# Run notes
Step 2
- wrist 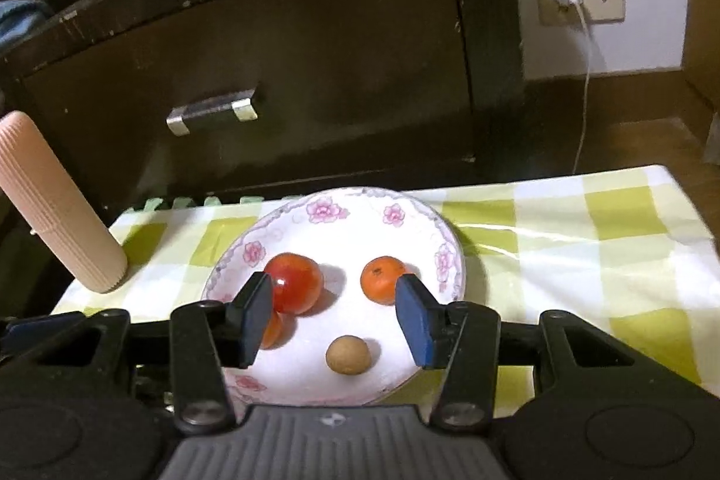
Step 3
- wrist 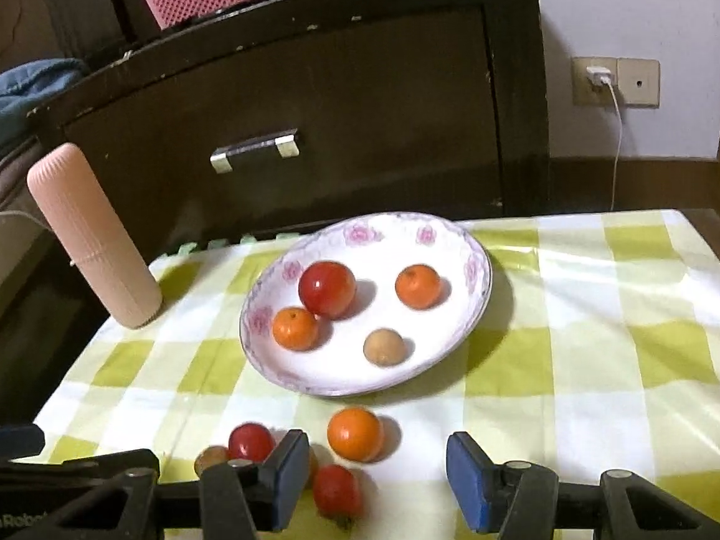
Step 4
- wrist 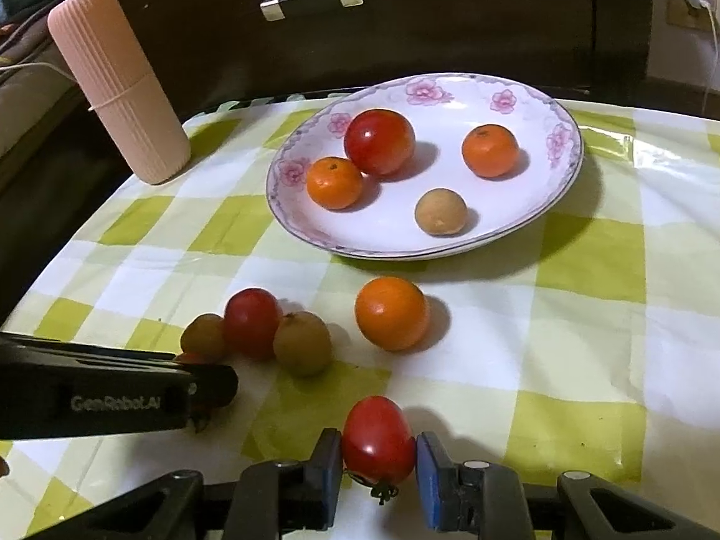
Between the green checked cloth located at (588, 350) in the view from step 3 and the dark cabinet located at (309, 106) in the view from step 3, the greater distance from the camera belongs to the dark cabinet.
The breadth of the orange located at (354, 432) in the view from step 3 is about 0.03 metres.
